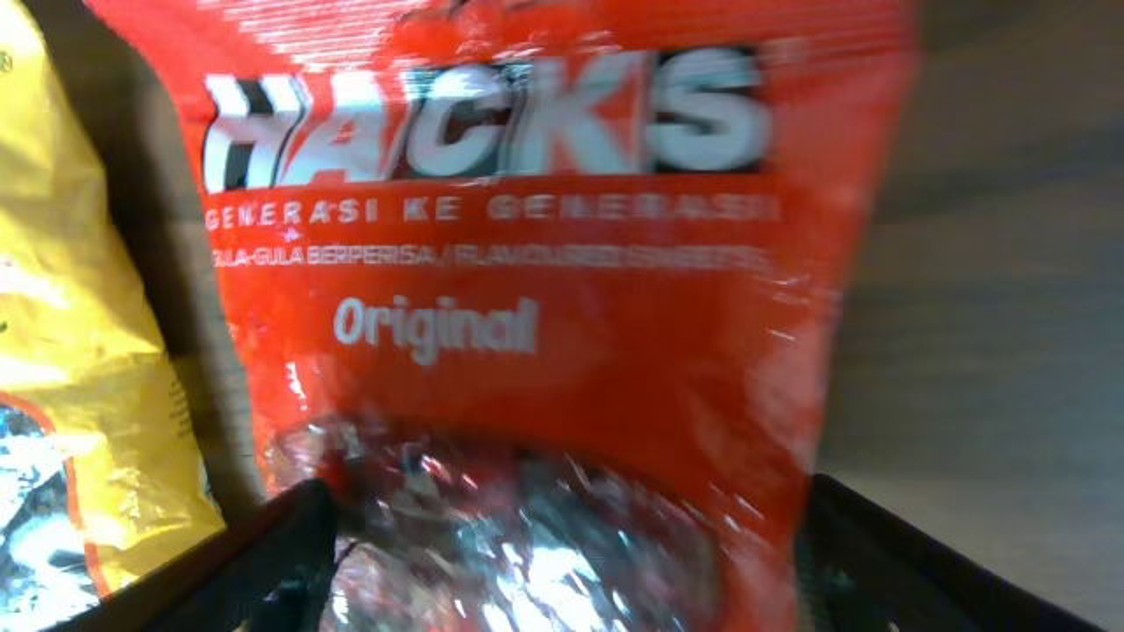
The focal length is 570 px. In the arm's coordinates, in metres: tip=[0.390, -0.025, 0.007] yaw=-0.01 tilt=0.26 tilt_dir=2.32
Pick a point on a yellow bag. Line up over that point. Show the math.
Yellow bag: pixel (108, 508)
Spot straight below the gripper: (555, 522)
Gap right in the picture ≈ -0.092 m
Gap up in the picture ≈ -0.009 m (measured in the arm's xy plane; from this camera angle, the point appears above the landing spot)
Picture right, in the arm's axes = (cos(yaw), sin(yaw)) = (cos(-0.01), sin(-0.01)) = (1.000, -0.010)
Picture up, in the arm's axes = (-sin(yaw), cos(yaw)) = (0.010, 1.000)
Move = gap right × picture right + gap up × picture up = -0.092 × (1.000, -0.010) + (-0.009) × (0.010, 1.000) = (-0.092, -0.008) m
Goal = tip + move = (0.390, -0.025) + (-0.092, -0.008) = (0.298, -0.033) m
Distance to move = √((-0.092)² + (-0.008)²) = 0.092 m
Lined up before moving (within 0.02 m)? 0.092 ≥ 0.02, so no
